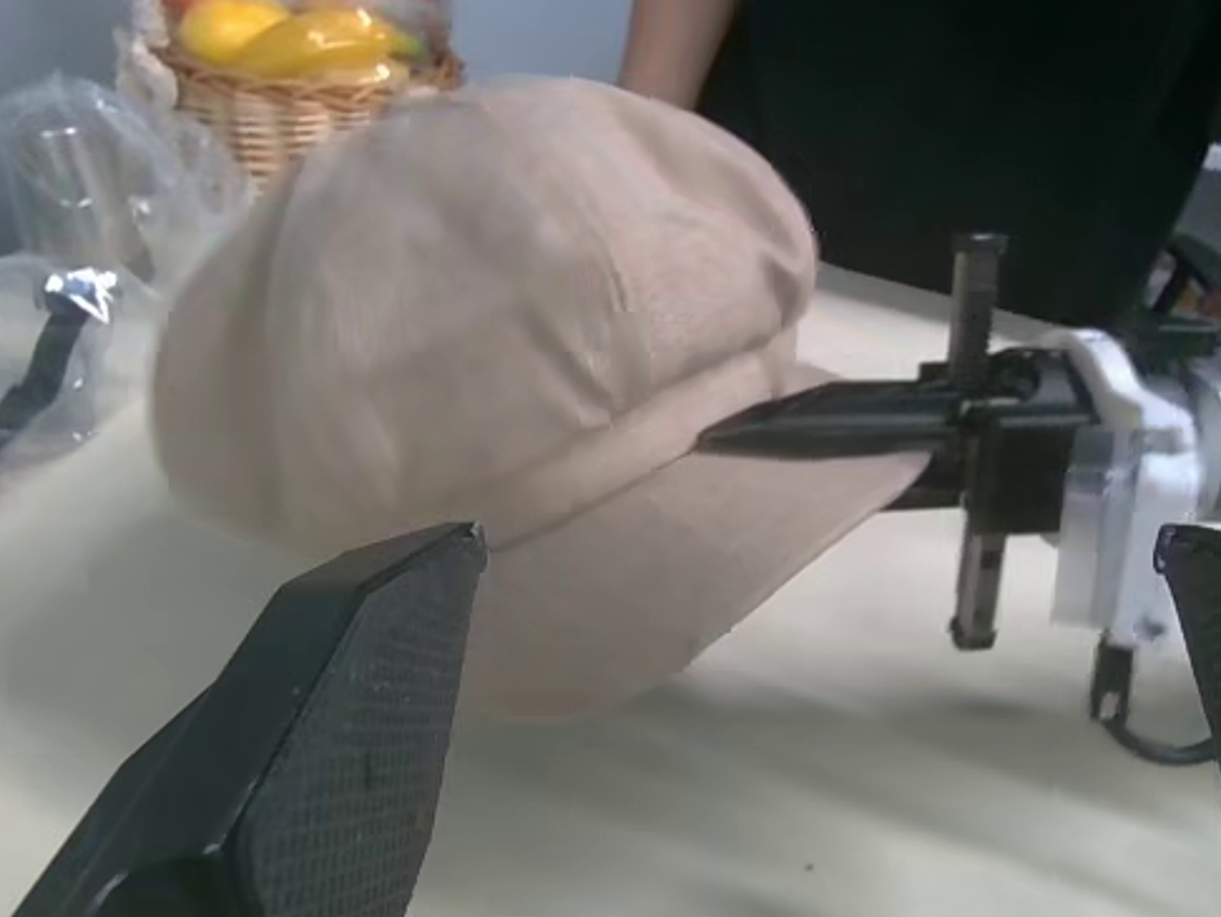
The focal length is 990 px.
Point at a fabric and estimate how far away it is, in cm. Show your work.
Position in the image: (498, 302)
Endpoints: (327, 149), (720, 636)
Size in the image = √((720 - 327)² + (636 - 149)²) = 626 px
Actual size ≈ 16.2 cm
Distance = focal length × actual size / size in the image = 990 × 16.2 / 626 = 25.6 cm
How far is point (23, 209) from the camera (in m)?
0.520
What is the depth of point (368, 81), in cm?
63.3
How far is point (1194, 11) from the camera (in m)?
0.604
